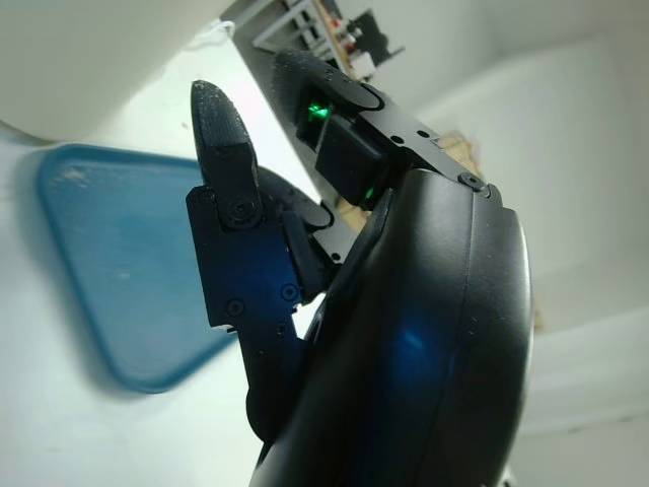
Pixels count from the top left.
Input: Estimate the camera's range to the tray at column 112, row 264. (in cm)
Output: about 19.7 centimetres
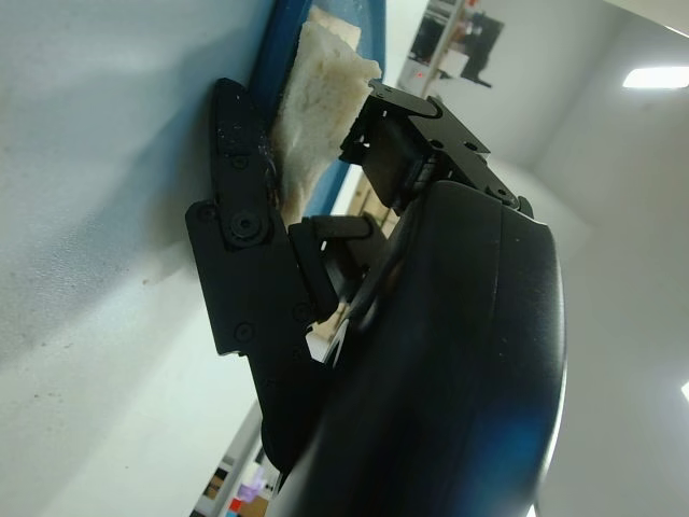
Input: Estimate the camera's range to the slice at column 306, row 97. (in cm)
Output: about 10.0 centimetres
